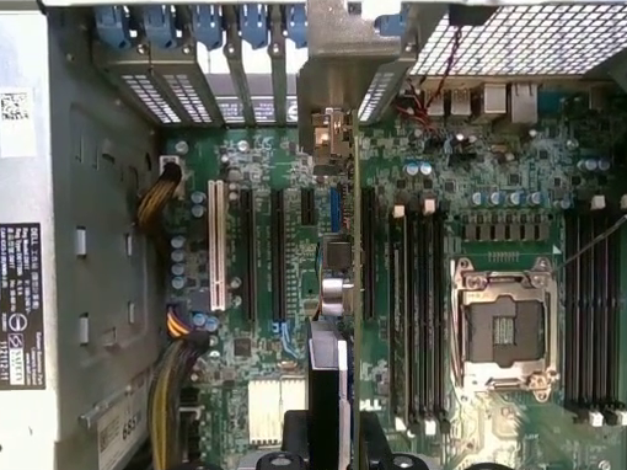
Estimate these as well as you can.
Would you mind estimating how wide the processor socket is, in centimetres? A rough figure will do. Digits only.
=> 7
